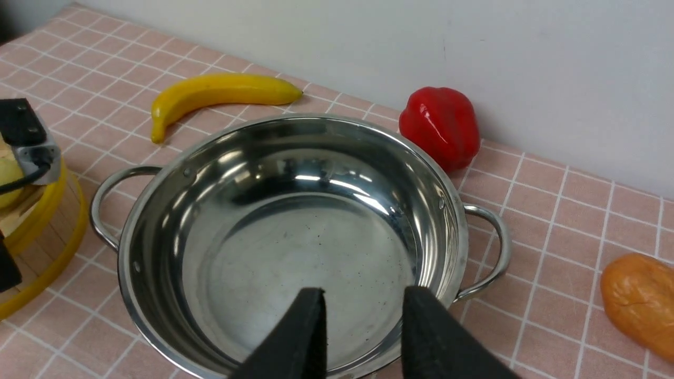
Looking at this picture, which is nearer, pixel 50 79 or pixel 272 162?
pixel 272 162

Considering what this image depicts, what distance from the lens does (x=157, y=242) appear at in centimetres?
41.3

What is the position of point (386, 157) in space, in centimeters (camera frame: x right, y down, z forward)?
(3.9, -4.0, 47.1)

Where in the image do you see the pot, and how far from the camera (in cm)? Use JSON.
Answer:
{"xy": [158, 227], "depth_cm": 41.8}

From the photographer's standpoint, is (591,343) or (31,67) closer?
(591,343)

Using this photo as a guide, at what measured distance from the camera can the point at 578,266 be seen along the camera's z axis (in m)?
0.452

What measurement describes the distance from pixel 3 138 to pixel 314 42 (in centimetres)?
36.1

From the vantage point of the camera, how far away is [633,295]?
37.7 centimetres

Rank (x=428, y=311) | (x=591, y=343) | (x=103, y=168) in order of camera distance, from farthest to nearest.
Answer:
(x=103, y=168) > (x=591, y=343) > (x=428, y=311)

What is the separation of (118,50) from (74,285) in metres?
0.434

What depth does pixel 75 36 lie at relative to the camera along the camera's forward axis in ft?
2.529

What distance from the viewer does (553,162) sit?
54.6cm

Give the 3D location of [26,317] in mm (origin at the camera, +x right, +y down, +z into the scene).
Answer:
(-282, 105, 421)

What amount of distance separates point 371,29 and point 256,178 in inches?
8.77

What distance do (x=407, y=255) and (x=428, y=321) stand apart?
35.4 centimetres

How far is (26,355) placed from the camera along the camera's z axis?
397mm

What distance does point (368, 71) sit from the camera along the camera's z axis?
59.9cm

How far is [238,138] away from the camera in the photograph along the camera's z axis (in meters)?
0.479
